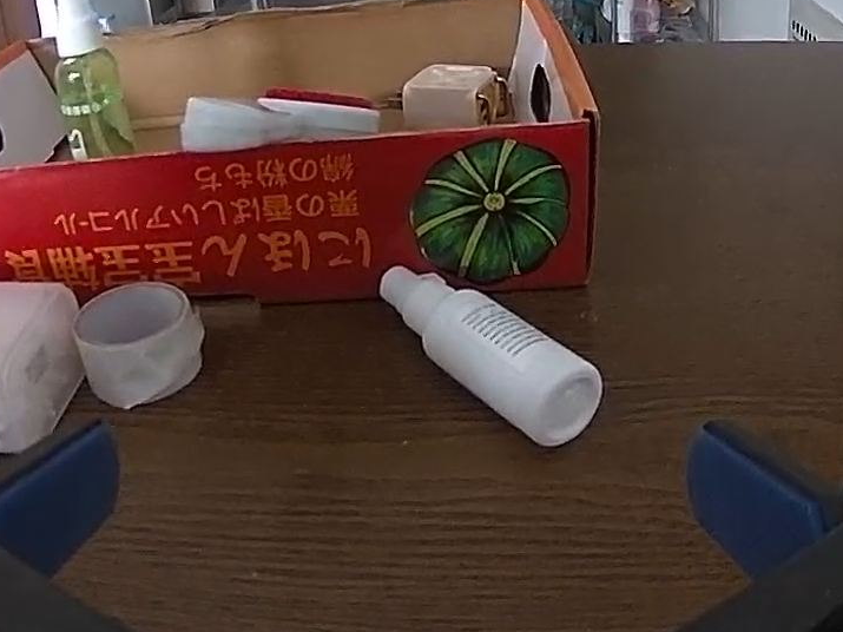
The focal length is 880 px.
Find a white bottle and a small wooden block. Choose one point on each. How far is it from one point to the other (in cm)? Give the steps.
White bottle: at (499, 354), depth ~ 26.4 cm
Small wooden block: at (458, 96), depth ~ 46.5 cm
Difference in the image plane ~ 10.7 cm
Depth difference = 46.5 - 26.4 = 20.1 cm
Distance = sqrt(difference in the image plane**2 + depth difference**2) = sqrt(10.7**2 + 20.1**2) = 22.8 cm
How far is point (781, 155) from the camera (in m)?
0.44
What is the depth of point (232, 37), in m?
0.52
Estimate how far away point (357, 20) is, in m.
0.52
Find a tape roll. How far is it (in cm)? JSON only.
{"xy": [138, 344], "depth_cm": 28.6}
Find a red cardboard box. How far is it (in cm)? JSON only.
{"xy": [215, 214], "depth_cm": 32.5}
